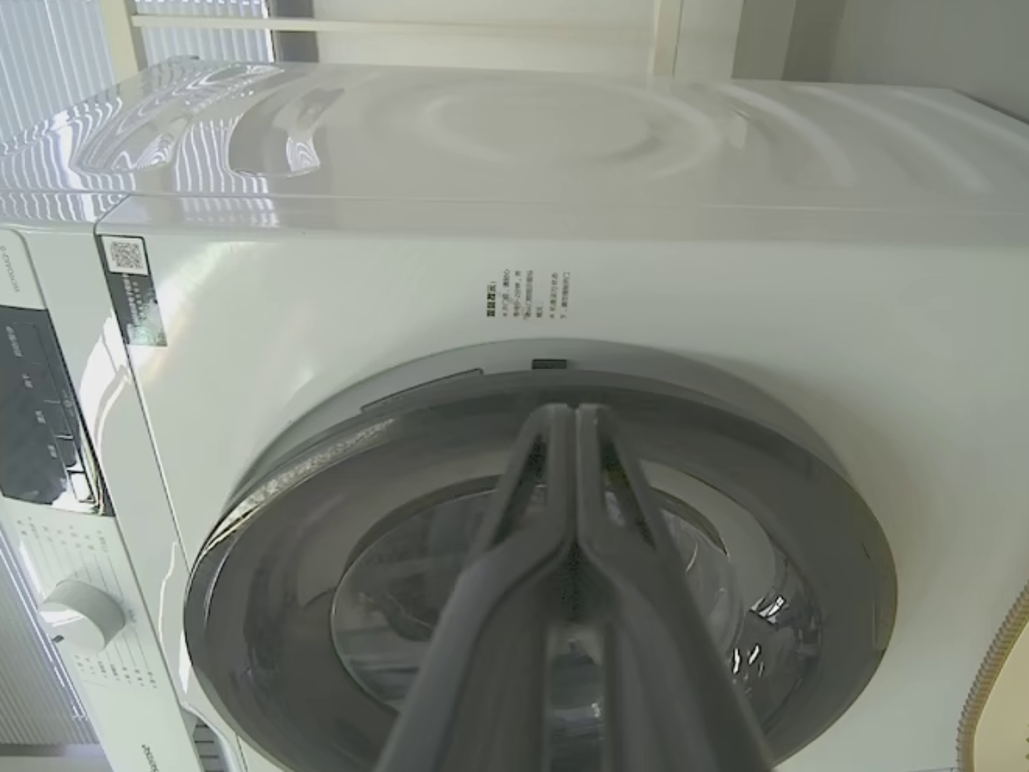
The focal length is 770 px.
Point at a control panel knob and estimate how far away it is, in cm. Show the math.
Pixel: (80, 610)
Edge pixels: (44, 600), (113, 635)
Size in pixels = sqrt((113 - 44)^2 + (635 - 600)^2) = 77 px
Physical size: about 5.2 cm
Depth = focal length * physical size / size in pixels = 770 * 5.2 / 77 = 52.0 cm
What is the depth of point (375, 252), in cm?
41.3
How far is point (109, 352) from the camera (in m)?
0.434
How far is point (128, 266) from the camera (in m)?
0.411
